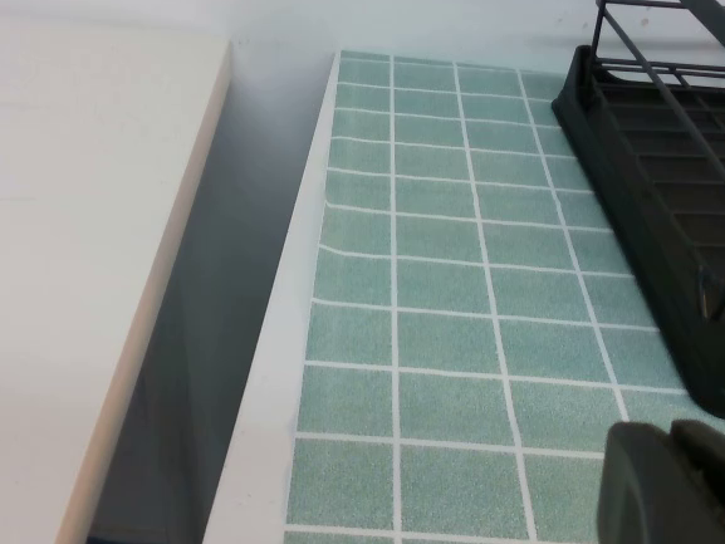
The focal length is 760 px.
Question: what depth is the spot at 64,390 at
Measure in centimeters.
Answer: About 31.9 cm.

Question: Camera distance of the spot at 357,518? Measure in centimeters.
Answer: About 28.0 cm.

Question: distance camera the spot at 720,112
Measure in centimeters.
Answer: About 55.4 cm.

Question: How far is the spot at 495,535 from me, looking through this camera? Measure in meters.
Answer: About 0.278 m.

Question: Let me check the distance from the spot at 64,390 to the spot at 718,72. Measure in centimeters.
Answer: About 53.2 cm.

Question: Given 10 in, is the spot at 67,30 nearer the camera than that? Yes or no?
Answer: No.

